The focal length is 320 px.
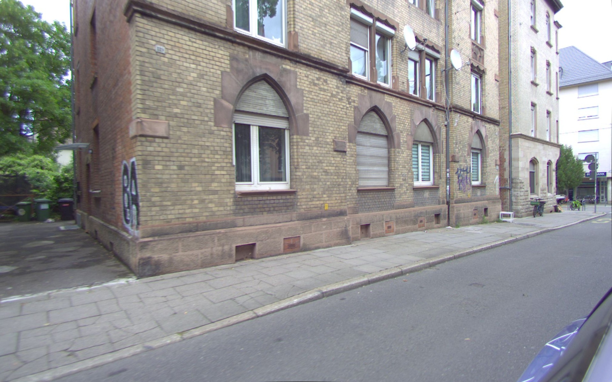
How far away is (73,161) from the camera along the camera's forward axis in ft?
45.1

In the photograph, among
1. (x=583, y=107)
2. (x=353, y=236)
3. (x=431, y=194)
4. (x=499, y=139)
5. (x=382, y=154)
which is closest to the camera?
(x=353, y=236)

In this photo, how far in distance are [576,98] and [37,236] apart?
56.1 meters

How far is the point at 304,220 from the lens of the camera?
768 cm

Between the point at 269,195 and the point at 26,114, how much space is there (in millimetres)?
27154

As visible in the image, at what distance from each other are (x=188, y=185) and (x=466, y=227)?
11.1 m

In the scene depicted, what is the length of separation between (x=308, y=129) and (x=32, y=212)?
1628 centimetres

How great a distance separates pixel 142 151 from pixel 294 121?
3.52 m

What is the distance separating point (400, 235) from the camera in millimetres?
10101

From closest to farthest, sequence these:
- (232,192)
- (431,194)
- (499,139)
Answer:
(232,192), (431,194), (499,139)

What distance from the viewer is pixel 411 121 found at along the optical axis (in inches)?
443

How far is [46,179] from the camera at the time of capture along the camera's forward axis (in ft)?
58.6

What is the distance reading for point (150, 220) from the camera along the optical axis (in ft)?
18.0

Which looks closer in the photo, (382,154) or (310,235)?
(310,235)

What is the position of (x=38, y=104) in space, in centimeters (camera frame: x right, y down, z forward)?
(-1630, -493, 1956)

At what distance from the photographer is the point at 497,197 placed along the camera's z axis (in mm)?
15873

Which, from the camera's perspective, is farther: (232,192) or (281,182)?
(281,182)

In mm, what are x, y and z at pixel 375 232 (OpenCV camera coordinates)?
(2307, 1349, 9845)

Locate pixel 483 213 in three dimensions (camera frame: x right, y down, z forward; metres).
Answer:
(8.36, 1.17, 14.57)

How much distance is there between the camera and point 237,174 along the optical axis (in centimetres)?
733

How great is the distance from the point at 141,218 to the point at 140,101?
1.91 m

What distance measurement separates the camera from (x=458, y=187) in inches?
538

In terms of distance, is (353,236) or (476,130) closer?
(353,236)
